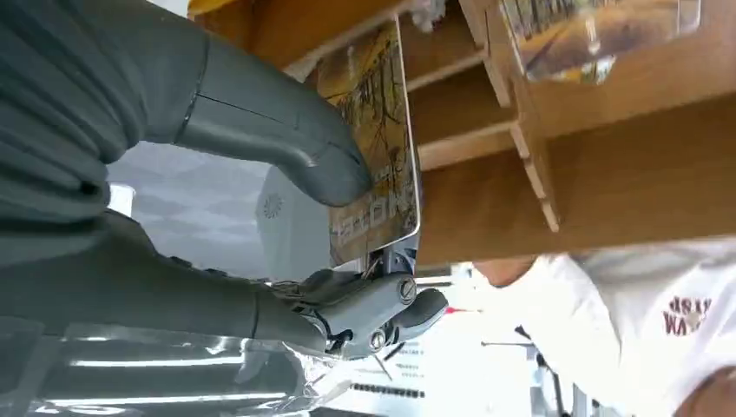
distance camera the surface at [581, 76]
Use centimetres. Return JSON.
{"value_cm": 17.3}
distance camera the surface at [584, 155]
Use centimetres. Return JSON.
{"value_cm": 20.1}
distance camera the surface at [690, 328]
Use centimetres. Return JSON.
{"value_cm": 60.9}
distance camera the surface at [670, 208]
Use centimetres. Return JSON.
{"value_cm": 17.3}
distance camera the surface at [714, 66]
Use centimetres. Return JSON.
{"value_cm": 16.2}
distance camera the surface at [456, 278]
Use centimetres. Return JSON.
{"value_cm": 545.4}
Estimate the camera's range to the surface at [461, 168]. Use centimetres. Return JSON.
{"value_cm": 23.9}
